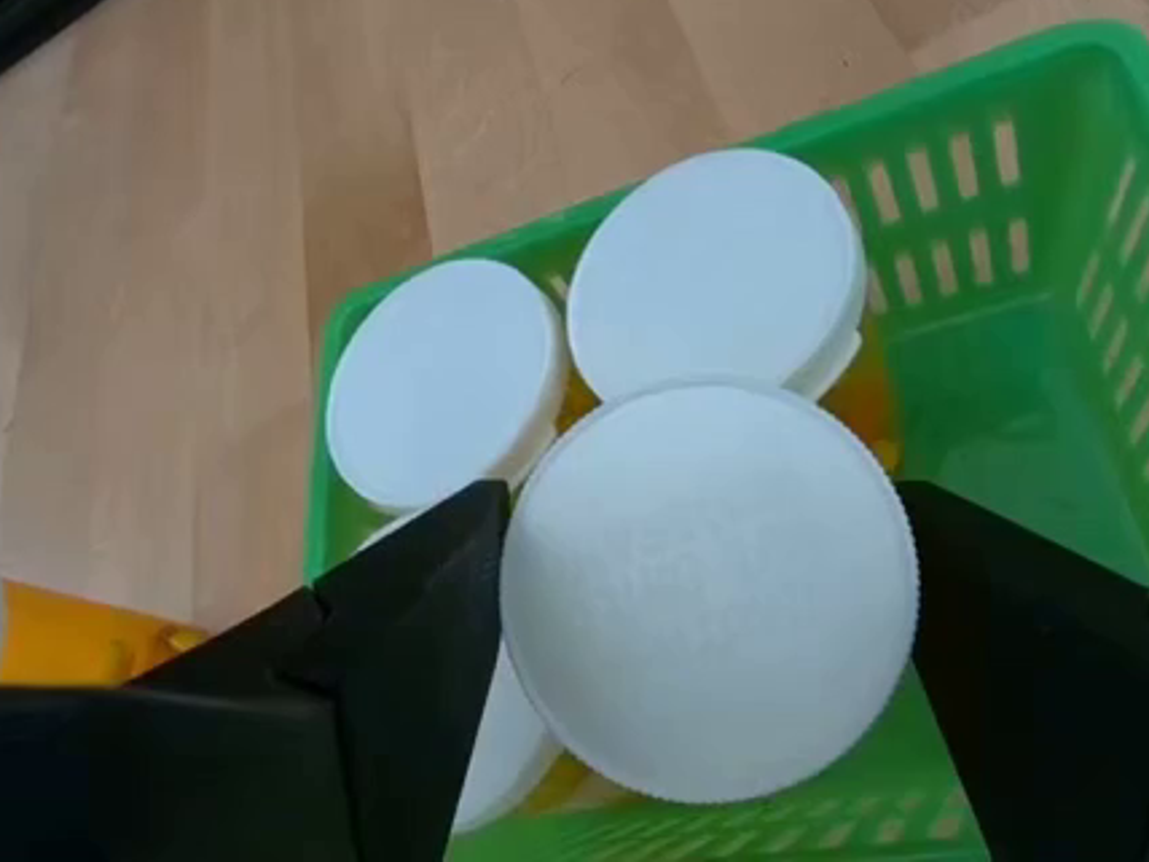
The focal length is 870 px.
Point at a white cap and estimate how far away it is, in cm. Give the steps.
Location: (715, 576)
Edge pixels: (710, 385), (710, 801)
Size in the image = 801 - 385 = 416 px
True size ≈ 4.2 cm
Distance from the camera = focal length * true size / size in the image = 870 * 4.2 / 416 = 8.8 cm
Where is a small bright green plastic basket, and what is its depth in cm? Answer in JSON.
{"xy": [1126, 414], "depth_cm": 15.1}
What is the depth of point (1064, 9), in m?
0.200
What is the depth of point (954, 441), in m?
0.169
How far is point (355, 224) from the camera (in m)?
0.284
